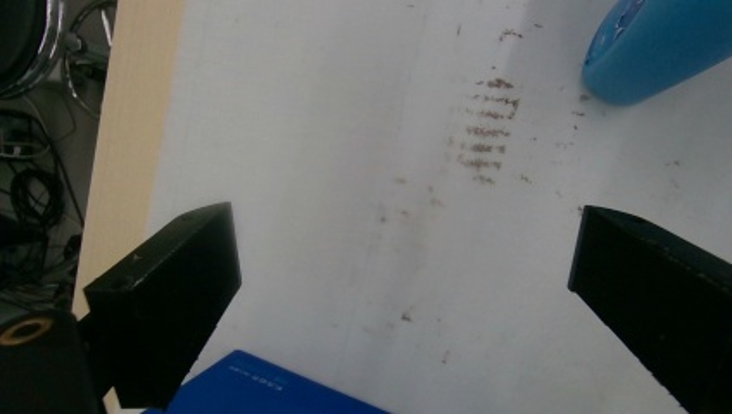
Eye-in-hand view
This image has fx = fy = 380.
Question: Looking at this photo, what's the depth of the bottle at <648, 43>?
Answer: 16.6 cm.

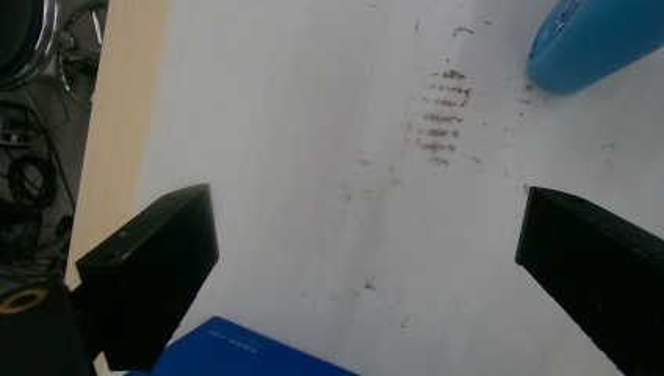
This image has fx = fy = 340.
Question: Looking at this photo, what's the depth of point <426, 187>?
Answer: 26.8 cm.

